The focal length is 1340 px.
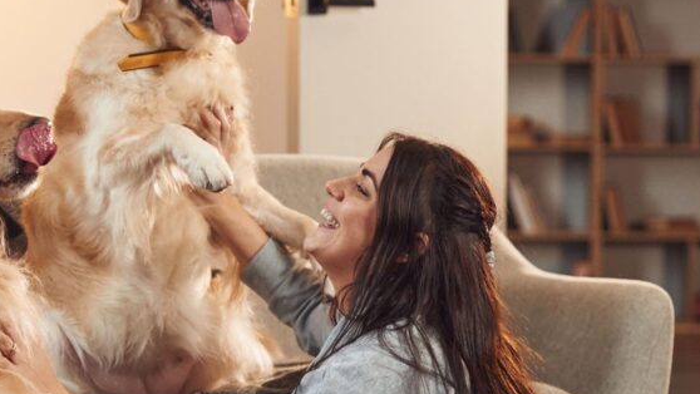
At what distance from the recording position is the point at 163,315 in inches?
82.2

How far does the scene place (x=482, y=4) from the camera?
438 centimetres

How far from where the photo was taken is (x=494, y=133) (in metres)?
4.42

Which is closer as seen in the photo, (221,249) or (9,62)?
(221,249)

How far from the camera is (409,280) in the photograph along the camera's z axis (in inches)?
64.9

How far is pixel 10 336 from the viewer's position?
1.74 meters

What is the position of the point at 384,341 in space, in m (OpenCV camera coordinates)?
(0.04, 0.17, 1.59)

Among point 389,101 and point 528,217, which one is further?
point 528,217

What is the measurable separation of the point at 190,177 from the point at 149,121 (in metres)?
0.18

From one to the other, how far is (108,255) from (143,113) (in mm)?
225

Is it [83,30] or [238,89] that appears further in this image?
[83,30]

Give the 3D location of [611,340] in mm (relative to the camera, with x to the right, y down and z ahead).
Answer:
(478, 264, 2486)

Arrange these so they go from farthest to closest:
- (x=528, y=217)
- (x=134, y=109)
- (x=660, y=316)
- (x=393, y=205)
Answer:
1. (x=528, y=217)
2. (x=660, y=316)
3. (x=134, y=109)
4. (x=393, y=205)

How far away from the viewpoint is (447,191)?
5.49 feet

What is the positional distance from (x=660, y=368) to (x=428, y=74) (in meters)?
2.04

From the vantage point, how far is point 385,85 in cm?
431

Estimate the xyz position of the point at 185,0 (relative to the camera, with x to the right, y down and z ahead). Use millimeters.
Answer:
(-250, -297, 2029)

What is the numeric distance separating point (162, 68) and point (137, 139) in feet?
0.49

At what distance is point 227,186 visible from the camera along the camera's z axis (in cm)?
190

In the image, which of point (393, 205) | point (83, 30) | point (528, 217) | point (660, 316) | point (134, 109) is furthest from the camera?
point (528, 217)

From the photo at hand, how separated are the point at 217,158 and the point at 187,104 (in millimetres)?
214

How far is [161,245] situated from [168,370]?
0.22 meters

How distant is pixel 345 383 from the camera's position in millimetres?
1558
